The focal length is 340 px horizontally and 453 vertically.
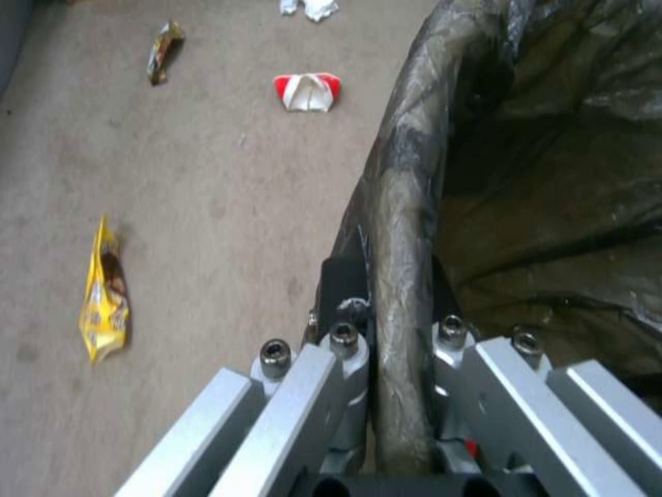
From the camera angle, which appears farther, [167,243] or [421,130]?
[167,243]

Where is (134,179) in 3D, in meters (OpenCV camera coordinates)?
(-0.395, -0.115, 0.678)

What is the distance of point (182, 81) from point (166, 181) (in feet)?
0.877

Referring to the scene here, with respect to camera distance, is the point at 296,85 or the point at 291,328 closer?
the point at 291,328

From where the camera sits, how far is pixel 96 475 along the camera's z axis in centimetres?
43.4

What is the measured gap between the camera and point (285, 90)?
76.1 cm

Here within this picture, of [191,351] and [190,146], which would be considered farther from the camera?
[190,146]

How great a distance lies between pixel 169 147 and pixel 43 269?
28.4 centimetres

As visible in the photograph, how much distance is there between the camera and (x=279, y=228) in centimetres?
62.1

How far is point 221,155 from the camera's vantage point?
2.339 ft

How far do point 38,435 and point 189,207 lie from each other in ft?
1.103

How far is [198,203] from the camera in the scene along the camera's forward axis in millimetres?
649

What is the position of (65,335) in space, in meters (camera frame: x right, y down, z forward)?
(-0.403, 0.091, 0.513)

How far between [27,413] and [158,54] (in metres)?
0.659

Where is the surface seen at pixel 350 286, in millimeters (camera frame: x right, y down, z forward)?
(7, 8, 117)

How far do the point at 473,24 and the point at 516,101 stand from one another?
0.170 feet

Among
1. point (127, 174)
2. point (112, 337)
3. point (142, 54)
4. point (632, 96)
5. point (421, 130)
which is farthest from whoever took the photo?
point (142, 54)

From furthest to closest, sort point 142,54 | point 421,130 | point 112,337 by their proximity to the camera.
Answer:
1. point 142,54
2. point 112,337
3. point 421,130

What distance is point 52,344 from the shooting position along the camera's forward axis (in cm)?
50.6

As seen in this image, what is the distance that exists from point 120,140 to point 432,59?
31.42 inches

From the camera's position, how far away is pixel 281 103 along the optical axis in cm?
79.5

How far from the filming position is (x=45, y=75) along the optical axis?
84.2cm

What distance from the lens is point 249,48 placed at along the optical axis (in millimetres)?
906
